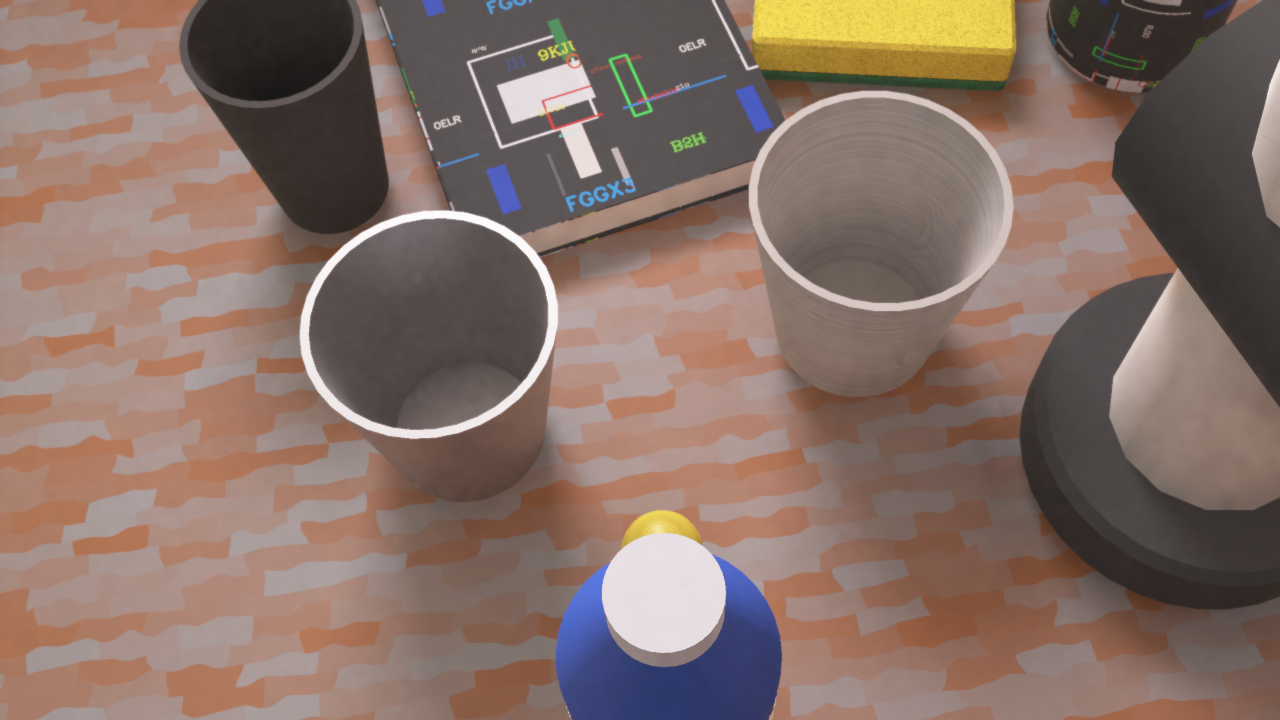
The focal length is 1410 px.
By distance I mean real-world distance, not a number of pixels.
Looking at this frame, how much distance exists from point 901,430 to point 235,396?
0.882 ft

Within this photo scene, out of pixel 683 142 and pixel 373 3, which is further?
pixel 373 3

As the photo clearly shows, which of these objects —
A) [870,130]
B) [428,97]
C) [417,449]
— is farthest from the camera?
[428,97]

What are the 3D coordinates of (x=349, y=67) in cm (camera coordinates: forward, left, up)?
(52.2, 10.7, 10.8)

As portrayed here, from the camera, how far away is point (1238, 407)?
1.437 ft

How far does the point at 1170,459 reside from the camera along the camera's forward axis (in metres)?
0.486

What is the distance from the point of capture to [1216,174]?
38.0 cm

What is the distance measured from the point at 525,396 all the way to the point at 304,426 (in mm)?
136

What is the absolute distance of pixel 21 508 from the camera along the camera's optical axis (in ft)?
1.825

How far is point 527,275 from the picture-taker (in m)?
0.502

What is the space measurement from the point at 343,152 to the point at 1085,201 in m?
0.310

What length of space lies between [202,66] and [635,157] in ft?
0.578

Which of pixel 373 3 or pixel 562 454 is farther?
pixel 373 3

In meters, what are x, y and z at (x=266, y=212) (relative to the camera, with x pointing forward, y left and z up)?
(0.615, 0.163, 0.064)

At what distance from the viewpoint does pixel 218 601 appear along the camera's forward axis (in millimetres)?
536

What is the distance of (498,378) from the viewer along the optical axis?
570 mm

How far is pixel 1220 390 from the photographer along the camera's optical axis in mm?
438
